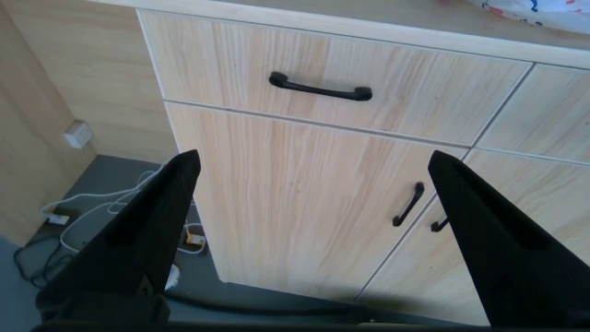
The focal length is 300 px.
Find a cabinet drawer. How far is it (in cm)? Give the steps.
Location: (441, 90)
Opposite edges: (152, 55), (499, 104)
Apparent span = sqrt((499 - 152)^2 + (104 - 55)^2) = 350 px
Actual span ≈ 44.4 cm
Distance = focal length * actual span / apparent span = 300 * 44.4 / 350 = 38.1 cm
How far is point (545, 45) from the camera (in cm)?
31.4
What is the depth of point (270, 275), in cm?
86.8
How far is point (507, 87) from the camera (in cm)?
35.5
